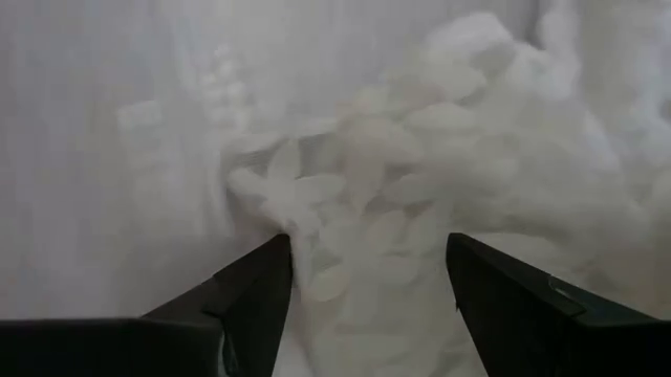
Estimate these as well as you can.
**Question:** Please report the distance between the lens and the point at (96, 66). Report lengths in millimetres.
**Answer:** Roughly 123 mm

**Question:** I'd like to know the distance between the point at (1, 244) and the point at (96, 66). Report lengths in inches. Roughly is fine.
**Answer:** Roughly 3 in

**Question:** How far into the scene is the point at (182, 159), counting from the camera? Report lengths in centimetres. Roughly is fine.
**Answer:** Roughly 12 cm

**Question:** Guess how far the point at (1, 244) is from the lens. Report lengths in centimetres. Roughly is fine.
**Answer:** Roughly 11 cm

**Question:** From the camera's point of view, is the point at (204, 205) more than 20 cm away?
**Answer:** No

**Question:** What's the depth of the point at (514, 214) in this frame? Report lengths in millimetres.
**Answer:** Roughly 120 mm

